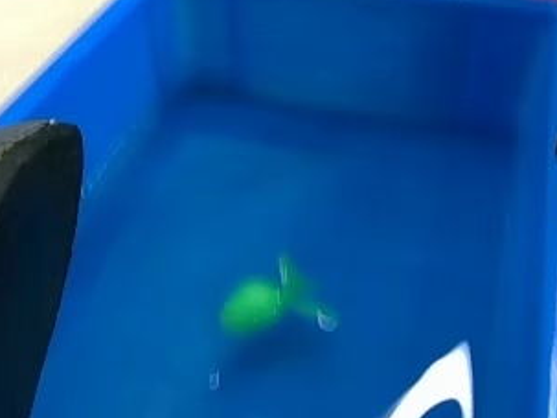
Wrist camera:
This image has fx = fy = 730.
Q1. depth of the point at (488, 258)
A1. Approximately 27.4 cm.

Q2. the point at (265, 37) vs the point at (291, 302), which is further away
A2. The point at (265, 37).

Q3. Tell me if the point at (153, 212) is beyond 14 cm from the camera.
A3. Yes.

